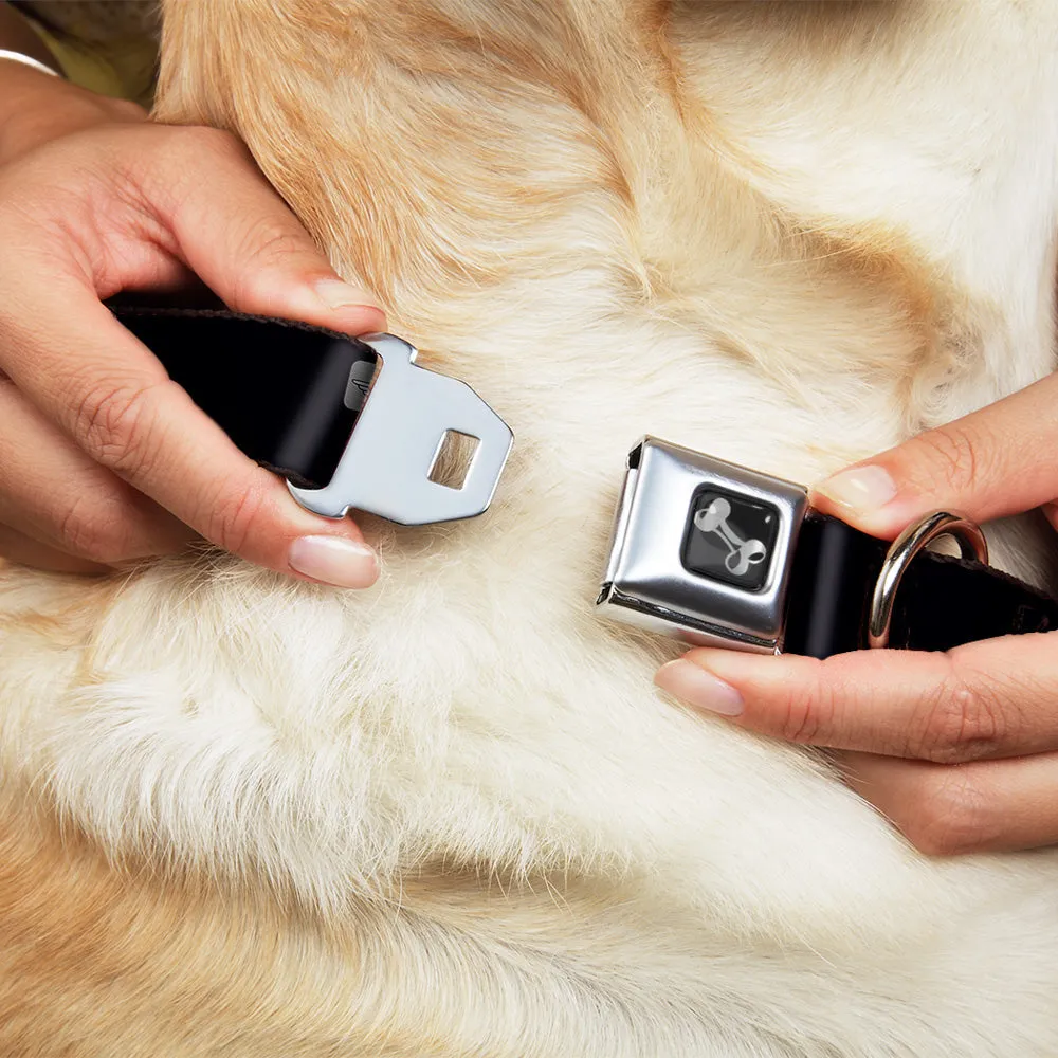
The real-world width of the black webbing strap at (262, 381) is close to 2.3 cm.
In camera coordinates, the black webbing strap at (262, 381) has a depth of 25.5 cm.
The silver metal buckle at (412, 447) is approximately 3.3 cm in width.
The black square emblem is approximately 1.7 cm in width.
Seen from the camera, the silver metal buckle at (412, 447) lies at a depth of 24.9 cm.
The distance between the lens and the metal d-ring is 25.1 cm.
